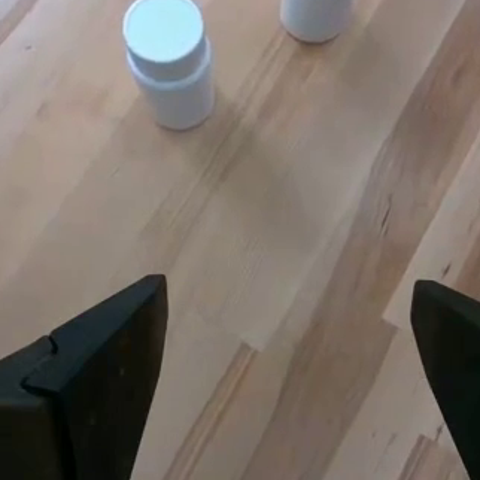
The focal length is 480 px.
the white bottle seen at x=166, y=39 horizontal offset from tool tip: 1.9in to the left
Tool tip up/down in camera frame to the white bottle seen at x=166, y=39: up
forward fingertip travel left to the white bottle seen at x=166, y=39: 4.9in
